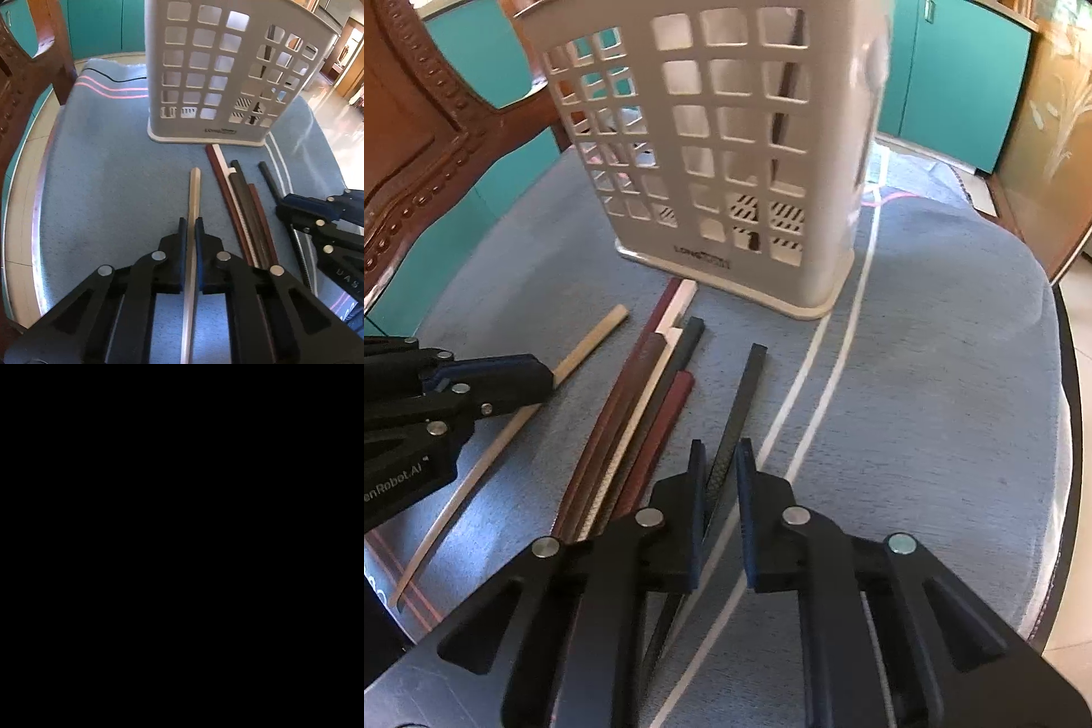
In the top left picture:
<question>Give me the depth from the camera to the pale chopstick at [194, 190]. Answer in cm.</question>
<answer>About 16.1 centimeters.</answer>
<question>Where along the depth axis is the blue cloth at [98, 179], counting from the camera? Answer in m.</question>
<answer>About 0.150 meters.</answer>
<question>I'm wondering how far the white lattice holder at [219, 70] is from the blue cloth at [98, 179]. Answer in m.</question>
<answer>About 0.141 meters.</answer>
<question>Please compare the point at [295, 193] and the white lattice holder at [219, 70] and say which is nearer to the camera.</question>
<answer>The white lattice holder at [219, 70].</answer>
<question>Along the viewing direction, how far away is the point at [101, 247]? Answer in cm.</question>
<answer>About 12.6 centimeters.</answer>
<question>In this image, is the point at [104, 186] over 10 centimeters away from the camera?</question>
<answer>Yes.</answer>
